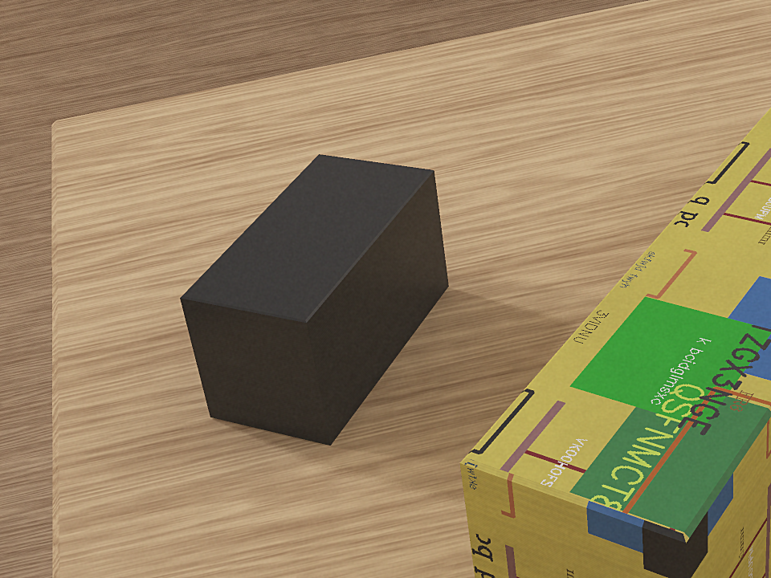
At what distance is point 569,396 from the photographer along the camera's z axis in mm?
235

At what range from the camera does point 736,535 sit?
226mm

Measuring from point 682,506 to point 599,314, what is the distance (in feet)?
0.162

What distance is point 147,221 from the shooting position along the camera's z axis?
39.4 centimetres

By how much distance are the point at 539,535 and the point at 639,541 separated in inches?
0.72

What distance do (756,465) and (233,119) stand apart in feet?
0.811

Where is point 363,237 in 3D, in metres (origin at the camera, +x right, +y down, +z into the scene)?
(-0.005, -0.011, 0.311)

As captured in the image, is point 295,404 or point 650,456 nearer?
point 650,456

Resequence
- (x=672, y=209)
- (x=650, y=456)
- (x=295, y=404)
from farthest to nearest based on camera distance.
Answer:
(x=672, y=209)
(x=295, y=404)
(x=650, y=456)

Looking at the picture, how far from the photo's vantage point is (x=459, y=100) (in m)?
0.427

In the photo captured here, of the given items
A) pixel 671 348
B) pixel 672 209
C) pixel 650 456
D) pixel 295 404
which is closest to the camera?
pixel 650 456

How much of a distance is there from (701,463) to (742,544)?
2.0cm

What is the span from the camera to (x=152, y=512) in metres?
0.297

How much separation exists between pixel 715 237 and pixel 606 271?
8.0 centimetres

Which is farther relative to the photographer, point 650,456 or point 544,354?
point 544,354

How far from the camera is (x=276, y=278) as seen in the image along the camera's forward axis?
302mm

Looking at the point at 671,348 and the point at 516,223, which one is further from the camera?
the point at 516,223

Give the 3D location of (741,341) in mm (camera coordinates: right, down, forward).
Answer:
(59, 9, 241)

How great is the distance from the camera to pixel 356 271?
305 mm

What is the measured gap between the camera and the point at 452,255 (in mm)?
361

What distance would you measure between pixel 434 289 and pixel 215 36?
2532mm

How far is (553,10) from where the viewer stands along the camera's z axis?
2704 millimetres

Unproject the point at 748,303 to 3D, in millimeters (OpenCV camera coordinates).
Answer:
(62, 2, 249)
